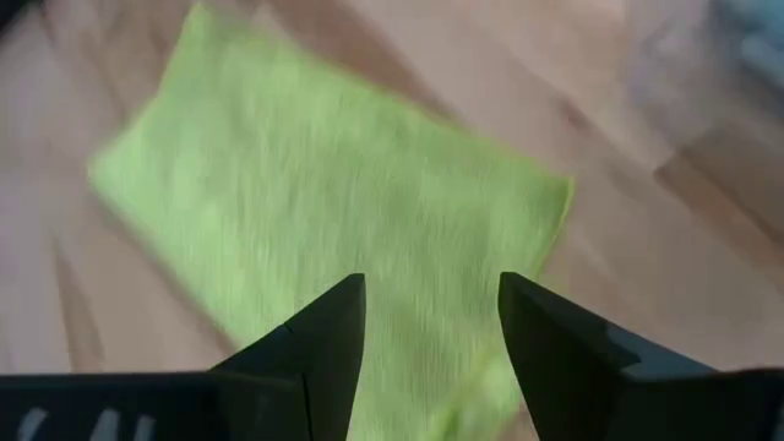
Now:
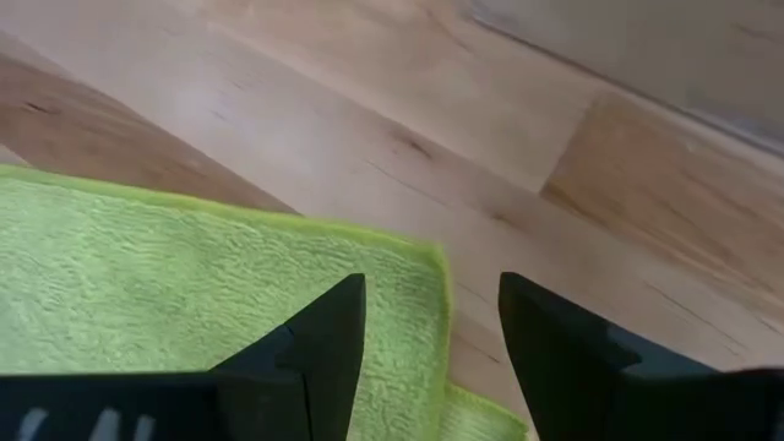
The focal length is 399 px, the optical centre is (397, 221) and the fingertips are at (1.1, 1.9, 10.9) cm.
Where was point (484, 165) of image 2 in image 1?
[615, 143]
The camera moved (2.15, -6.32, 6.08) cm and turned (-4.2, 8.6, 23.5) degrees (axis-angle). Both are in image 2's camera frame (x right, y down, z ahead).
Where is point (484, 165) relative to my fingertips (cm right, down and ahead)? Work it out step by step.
In image 1: (615, 143)
Lens distortion: small
With the camera's turn undone = (615, 143) rotated by (4.2, -8.6, -23.5) degrees = (496, 52)
Shift in y = 52 - 165 = -113 px
Pixels from centre = 52 - 221 = -169 px
Depth = (focal length * move down - pixels from centre * move ahead) / shift = (399 * (-6.32) - (-169) * 6.08) / (-113) = (-2521.68 - (-1027.52)) / (-113) = -1494.16 / (-113) = 13.2 cm
Right of the camera = (x - centre x) * depth / focal length = (484 - 397) * 13.2 / 399 = 2.9 cm
Down from the camera = (y - centre y) * depth / focal length = (165 - 221) * 13.2 / 399 = -1.9 cm
Offset = (right, down, depth) - fingertips = (2.9, -1.9, 13.2) - (1.1, 1.9, 10.9) = (1.8, -3.8, 2.3) cm
Is that point where the fingertips would close? no
